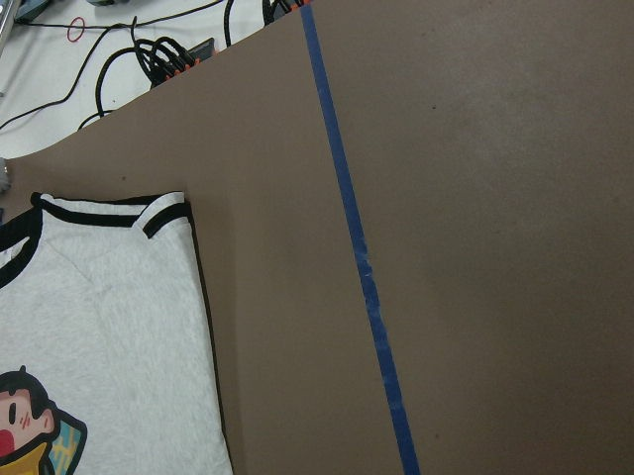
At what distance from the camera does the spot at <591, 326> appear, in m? Approximately 0.258 metres.
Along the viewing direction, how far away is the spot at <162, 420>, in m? Approximately 0.359 metres.
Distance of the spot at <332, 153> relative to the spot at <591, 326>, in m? Approximately 0.205 metres.
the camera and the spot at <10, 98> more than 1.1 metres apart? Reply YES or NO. NO.
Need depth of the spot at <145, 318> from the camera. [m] Approximately 0.389 metres.
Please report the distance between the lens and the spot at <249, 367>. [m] Approximately 0.344 metres.
